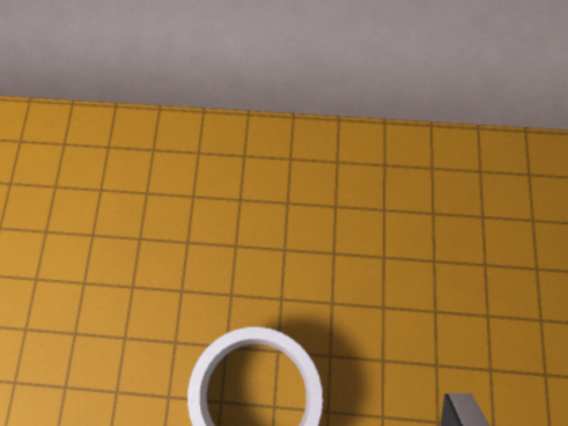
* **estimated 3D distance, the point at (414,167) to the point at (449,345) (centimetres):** 14.8
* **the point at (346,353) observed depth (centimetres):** 45.9
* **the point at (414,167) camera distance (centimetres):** 50.5
